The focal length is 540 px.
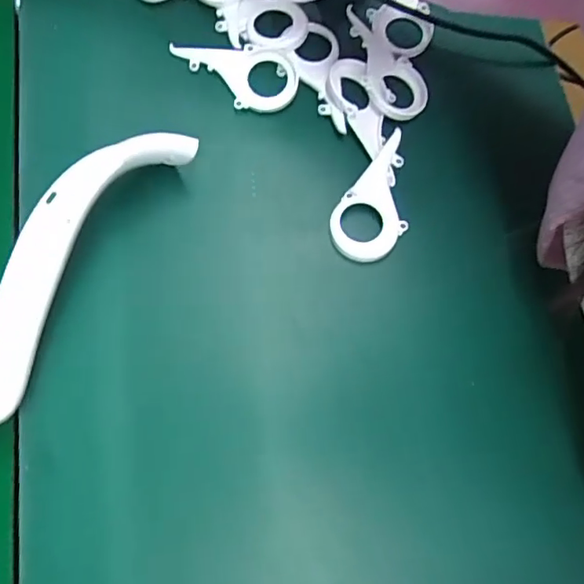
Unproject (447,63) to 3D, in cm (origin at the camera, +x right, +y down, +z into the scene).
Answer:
(11.6, -17.1, 40.6)

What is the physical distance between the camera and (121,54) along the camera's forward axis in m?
0.40

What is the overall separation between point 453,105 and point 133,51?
0.776ft

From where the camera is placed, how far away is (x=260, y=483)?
0.44 metres

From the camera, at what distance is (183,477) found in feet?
1.39

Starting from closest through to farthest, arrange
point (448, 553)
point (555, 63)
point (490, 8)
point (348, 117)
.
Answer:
point (490, 8)
point (348, 117)
point (555, 63)
point (448, 553)

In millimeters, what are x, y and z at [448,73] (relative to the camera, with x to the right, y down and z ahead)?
(116, -161, 401)

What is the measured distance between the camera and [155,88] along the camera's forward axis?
0.40 metres

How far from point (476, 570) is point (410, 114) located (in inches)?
14.64

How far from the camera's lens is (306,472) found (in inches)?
18.02

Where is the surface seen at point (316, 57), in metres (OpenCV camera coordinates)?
(0.018, -0.169, 0.391)

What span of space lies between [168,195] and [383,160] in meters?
0.15

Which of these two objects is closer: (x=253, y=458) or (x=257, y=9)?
(x=257, y=9)

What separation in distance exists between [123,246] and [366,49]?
0.22 metres

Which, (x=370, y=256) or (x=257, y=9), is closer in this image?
(x=370, y=256)

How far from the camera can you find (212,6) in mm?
391

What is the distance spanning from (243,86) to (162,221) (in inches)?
4.54

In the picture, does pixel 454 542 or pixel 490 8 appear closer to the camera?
pixel 490 8

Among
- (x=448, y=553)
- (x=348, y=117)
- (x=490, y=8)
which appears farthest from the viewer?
(x=448, y=553)

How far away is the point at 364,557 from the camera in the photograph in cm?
45.4

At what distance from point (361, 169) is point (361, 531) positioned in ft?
0.98

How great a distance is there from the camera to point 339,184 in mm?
376

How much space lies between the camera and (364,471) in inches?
18.40
